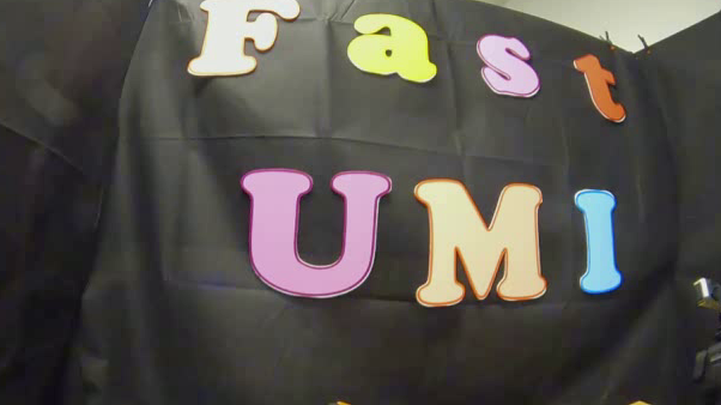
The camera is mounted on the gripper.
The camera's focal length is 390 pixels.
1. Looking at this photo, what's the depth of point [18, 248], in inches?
about 14.1 inches
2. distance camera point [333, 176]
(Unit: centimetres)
about 79.5 centimetres
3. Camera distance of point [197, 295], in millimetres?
about 693 millimetres
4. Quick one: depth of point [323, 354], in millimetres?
about 707 millimetres
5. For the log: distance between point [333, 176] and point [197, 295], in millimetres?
about 399 millimetres
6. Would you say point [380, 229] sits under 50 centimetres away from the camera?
no
